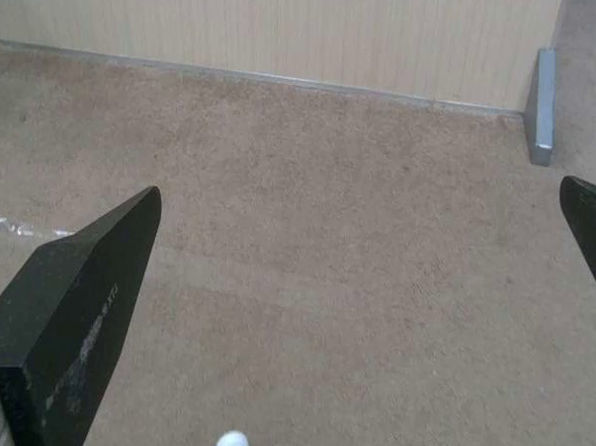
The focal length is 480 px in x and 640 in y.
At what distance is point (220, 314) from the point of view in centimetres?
61.3

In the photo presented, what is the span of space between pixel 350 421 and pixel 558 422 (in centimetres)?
23.7

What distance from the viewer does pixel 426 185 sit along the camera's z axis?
0.794 m

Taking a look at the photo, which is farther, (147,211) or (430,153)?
(430,153)

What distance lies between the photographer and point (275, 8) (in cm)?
89.8

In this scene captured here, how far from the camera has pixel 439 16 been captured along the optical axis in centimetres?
87.1

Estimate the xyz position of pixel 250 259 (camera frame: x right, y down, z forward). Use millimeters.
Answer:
(-64, 37, 672)

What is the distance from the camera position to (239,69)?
3.197 feet

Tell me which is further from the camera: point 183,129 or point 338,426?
point 183,129

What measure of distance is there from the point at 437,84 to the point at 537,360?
1.603 ft

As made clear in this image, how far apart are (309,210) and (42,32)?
662mm

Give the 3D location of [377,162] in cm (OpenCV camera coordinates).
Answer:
(13.7, -7.9, 82.0)

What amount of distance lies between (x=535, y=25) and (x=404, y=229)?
0.427 m

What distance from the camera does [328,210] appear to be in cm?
73.6

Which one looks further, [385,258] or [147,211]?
[385,258]

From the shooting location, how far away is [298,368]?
22.36 inches

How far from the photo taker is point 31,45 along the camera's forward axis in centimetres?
101.0

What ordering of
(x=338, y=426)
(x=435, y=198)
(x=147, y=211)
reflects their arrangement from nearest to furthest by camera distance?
(x=147, y=211)
(x=338, y=426)
(x=435, y=198)

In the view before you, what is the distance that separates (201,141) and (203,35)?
20.3 cm

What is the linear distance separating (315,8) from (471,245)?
17.28 inches

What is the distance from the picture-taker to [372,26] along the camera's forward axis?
895 millimetres

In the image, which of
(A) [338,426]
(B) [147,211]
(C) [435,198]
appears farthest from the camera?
(C) [435,198]

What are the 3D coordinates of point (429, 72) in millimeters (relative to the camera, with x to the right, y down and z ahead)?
(261, -224, 928)
